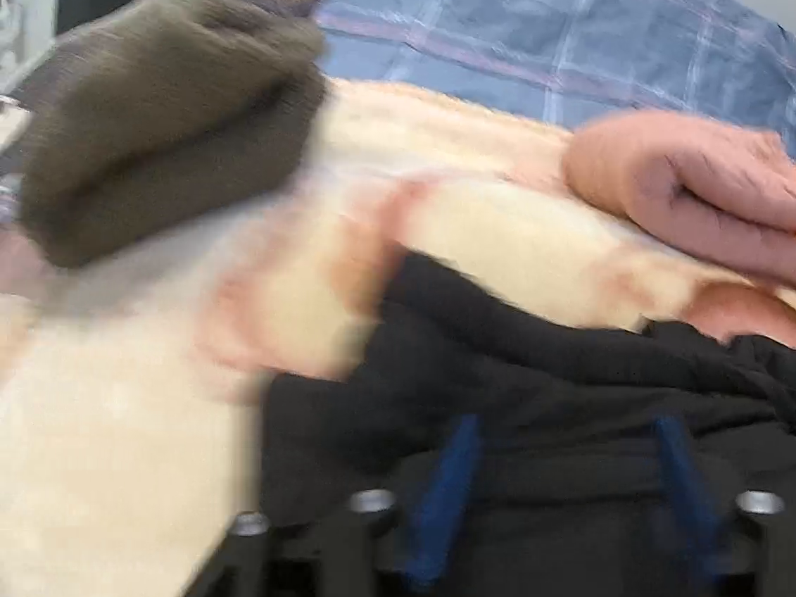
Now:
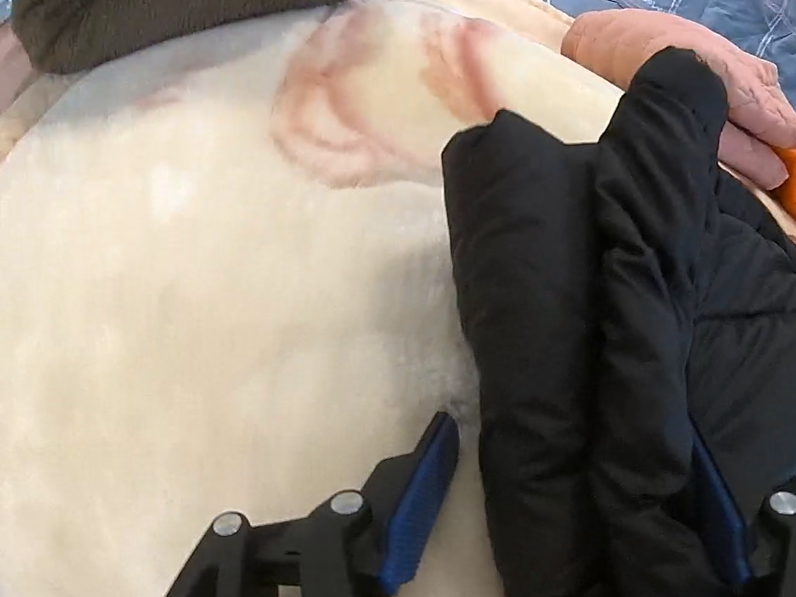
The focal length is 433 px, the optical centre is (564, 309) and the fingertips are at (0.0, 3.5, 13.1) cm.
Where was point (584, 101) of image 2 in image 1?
[531, 247]
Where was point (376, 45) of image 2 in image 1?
[294, 240]
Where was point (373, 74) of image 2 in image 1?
[281, 276]
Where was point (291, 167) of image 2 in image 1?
[196, 390]
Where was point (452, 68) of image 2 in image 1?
[363, 253]
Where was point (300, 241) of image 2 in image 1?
[195, 457]
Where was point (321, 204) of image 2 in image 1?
[213, 426]
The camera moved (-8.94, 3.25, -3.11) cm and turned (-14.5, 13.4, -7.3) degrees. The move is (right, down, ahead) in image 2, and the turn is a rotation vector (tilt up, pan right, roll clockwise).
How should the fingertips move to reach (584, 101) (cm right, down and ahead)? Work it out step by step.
Match in image 1: (531, 247)
Lens distortion: noticeable, but triangulation still works here
With the camera's turn undone = (531, 247) rotated by (14.5, -13.4, 7.3) degrees = (435, 111)
Disparity in x = 435 - 584 = -149 px
Pixels from centre = 435 - 564 = -129 px
Depth = (focal length * move right - pixels from centre * move ahead) / disparity = (433 * (-8.94) - (-129) * (-3.11)) / (-149) = (-3871.02 - 401.19) / (-149) = -4272.21 / (-149) = 28.7 cm
Right of the camera: about 1.4 cm
Down from the camera: about -15.0 cm
Offset = (right, down, depth) - fingertips = (1.4, -15.0, 28.7) - (0.0, 3.5, 13.1) = (1.4, -18.5, 15.6) cm
Would closing now pinch that exact spot? no
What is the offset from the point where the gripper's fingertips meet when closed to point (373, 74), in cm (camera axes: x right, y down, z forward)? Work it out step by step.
Match in image 1: (281, 276)
Lens distortion: too large to triangulate
Depth by eye: about 17.2 cm
Right of the camera: about -9.3 cm
Down from the camera: about -11.4 cm
Offset = (right, down, depth) - fingertips = (-9.3, -11.4, 17.2) - (0.0, 3.5, 13.1) = (-9.3, -14.9, 4.1) cm
Would closing now pinch that exact spot? no
